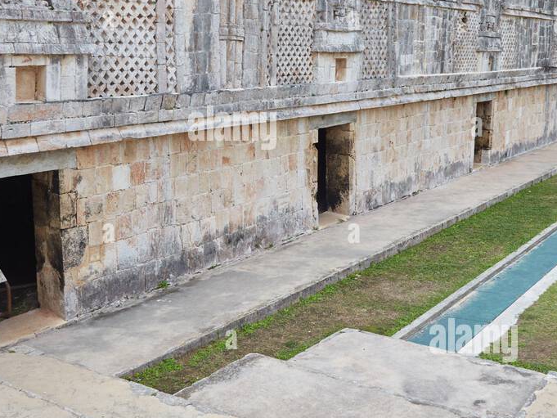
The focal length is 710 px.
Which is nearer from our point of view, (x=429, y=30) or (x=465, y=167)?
(x=429, y=30)

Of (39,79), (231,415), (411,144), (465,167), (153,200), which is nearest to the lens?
(231,415)

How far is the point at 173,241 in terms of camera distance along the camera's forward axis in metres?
7.68

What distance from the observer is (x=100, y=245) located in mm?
6823

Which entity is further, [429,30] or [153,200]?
[429,30]

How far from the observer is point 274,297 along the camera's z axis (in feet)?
24.2

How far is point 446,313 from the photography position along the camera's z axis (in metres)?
7.36

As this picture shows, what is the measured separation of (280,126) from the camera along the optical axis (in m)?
9.13

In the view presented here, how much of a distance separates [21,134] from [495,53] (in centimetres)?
1165

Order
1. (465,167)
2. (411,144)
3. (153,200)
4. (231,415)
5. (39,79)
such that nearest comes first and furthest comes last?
(231,415) < (39,79) < (153,200) < (411,144) < (465,167)

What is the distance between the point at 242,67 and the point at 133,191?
2139 mm

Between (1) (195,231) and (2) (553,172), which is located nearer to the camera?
(1) (195,231)

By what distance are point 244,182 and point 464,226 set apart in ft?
12.7

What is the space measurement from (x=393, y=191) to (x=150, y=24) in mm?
6134

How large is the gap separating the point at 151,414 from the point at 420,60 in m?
9.26

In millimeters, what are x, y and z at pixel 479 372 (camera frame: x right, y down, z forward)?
(1517, 1232, 5602)

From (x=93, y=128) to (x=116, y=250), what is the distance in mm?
1282

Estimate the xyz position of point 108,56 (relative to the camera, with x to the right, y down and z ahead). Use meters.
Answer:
(-1.61, -1.45, 6.61)

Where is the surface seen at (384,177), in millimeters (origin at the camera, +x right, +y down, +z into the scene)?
(1697, -510, 11657)

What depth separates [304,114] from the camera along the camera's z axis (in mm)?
9350

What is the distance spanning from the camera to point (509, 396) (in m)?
5.16

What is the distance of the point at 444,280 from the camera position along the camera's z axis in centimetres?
833

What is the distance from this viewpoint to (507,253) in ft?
30.8
